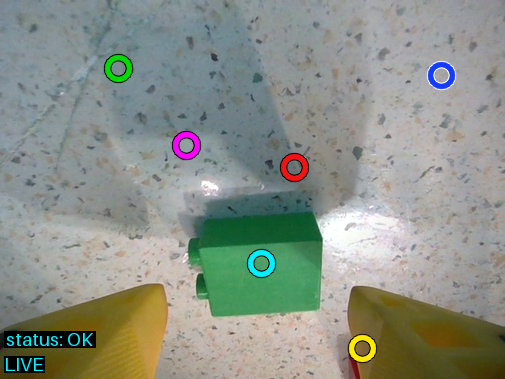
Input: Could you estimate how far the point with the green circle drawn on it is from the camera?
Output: 84mm
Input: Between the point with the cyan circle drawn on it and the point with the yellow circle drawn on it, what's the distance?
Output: 37mm
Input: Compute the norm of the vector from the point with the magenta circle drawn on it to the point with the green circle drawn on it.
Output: 28mm
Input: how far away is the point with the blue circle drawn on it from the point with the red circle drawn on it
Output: 49mm
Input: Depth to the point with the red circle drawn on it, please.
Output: 99mm
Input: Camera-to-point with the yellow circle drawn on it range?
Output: 82mm
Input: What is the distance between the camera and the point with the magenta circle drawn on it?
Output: 94mm
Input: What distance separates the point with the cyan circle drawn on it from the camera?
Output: 98mm
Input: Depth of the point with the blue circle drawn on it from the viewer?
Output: 86mm
